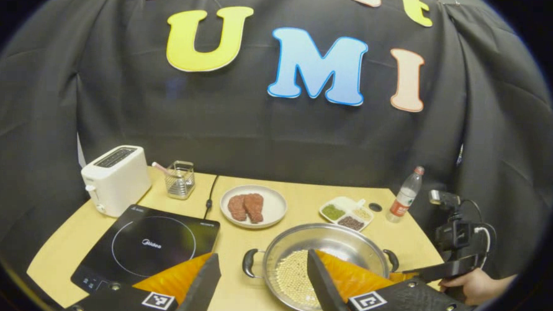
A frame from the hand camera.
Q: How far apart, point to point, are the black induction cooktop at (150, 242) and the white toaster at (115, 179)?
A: 23.9 centimetres
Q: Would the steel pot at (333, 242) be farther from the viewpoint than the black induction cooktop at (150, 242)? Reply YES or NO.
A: YES
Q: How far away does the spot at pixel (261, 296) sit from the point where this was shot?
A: 32.2 centimetres
